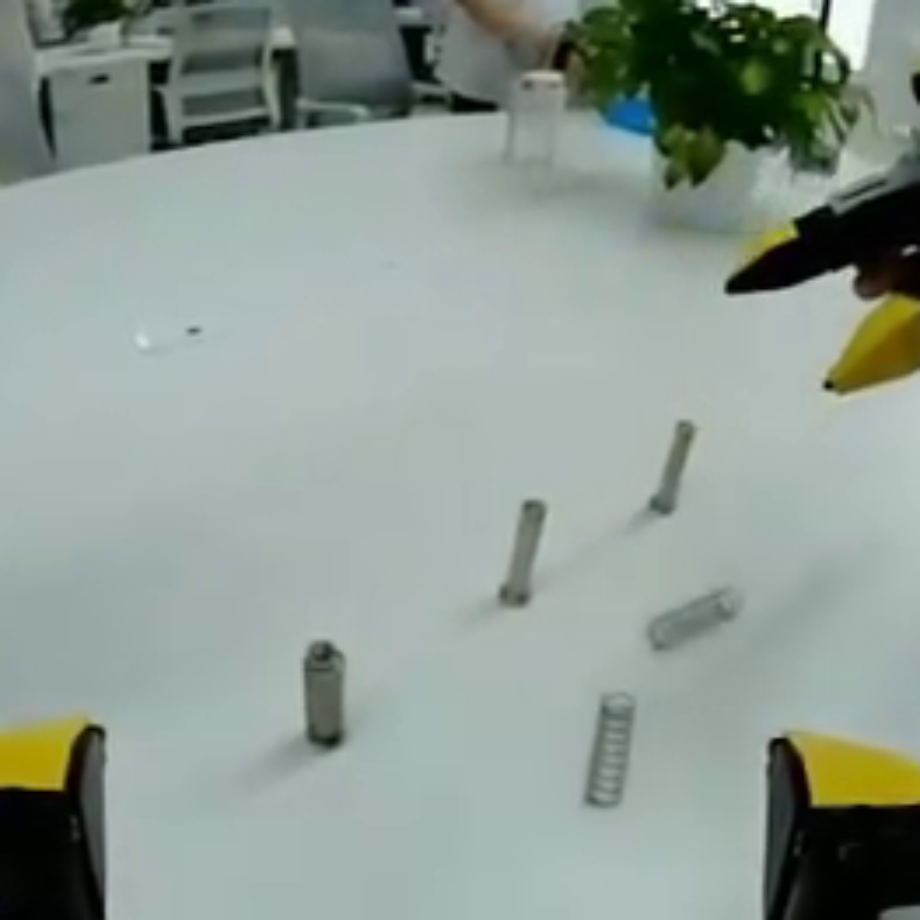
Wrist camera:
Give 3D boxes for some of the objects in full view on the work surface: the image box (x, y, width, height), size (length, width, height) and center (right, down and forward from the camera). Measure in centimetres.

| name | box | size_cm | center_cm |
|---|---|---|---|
| metal cylinder | [304, 640, 42, 109] | [1.5, 0.9, 5.5] | [-5.1, 9.4, 27.0] |

